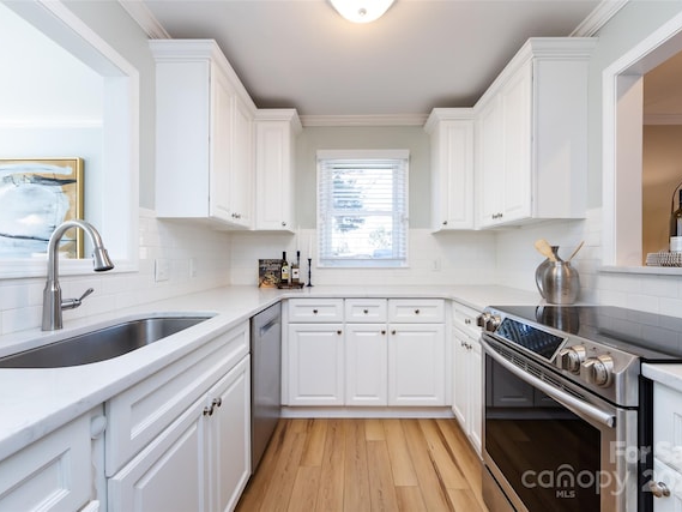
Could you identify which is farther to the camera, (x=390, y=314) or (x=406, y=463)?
(x=390, y=314)

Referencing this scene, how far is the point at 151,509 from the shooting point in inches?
33.0

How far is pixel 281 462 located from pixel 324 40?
2524mm

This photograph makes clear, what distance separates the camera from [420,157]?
299cm

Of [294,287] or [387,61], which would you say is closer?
[387,61]

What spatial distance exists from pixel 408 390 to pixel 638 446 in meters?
1.65

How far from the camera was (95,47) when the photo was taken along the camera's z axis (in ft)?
4.83

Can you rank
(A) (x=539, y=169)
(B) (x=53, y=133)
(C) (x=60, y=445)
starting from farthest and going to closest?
(B) (x=53, y=133), (A) (x=539, y=169), (C) (x=60, y=445)

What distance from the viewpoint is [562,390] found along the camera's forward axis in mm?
976

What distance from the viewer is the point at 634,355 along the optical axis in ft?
2.52

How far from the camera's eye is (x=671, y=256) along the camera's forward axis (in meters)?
1.34

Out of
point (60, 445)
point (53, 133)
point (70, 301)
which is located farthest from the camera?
point (53, 133)

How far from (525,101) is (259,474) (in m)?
2.63

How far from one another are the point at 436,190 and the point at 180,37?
2.11 meters

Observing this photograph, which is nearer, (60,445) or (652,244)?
(60,445)

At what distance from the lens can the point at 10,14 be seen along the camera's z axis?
1.77 meters

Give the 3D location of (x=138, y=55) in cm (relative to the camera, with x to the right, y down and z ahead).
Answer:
(-111, -110, 179)

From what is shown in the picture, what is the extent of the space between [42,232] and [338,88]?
102 inches

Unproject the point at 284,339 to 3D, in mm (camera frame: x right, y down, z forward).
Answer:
(-408, 611, 2337)

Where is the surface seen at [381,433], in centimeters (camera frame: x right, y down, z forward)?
(28, 121, 217)

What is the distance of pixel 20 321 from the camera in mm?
1135

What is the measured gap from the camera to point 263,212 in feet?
8.78

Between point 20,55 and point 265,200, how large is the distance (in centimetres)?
174
